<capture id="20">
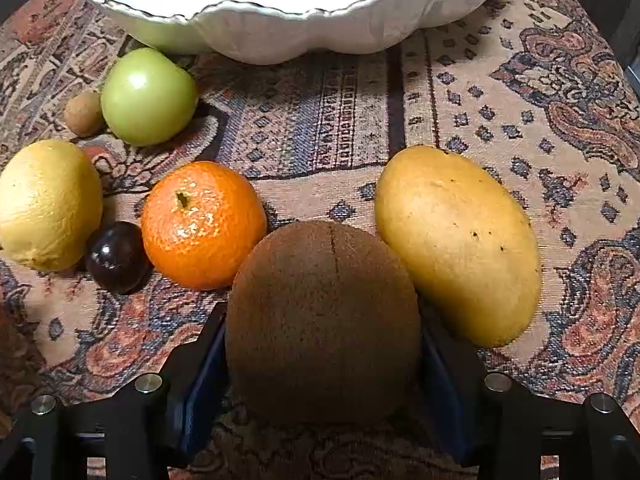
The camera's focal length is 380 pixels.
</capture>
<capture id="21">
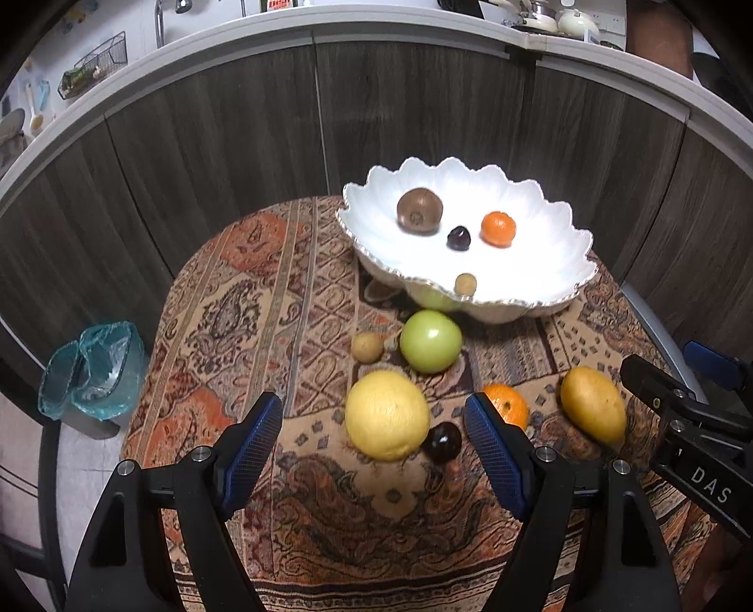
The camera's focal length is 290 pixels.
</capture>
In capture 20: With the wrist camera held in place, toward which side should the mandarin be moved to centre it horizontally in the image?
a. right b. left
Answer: a
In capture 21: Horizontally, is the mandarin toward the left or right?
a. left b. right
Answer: b
